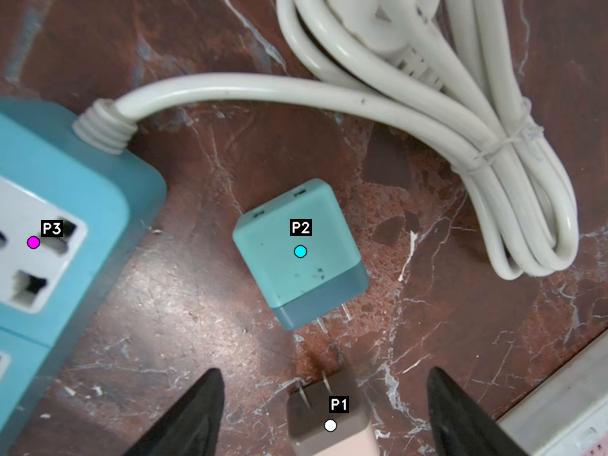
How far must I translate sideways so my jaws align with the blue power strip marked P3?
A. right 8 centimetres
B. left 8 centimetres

B. left 8 centimetres

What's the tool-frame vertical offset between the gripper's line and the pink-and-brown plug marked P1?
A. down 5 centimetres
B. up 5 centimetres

A. down 5 centimetres

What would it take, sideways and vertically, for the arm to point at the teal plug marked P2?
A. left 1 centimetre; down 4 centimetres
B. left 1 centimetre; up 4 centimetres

B. left 1 centimetre; up 4 centimetres

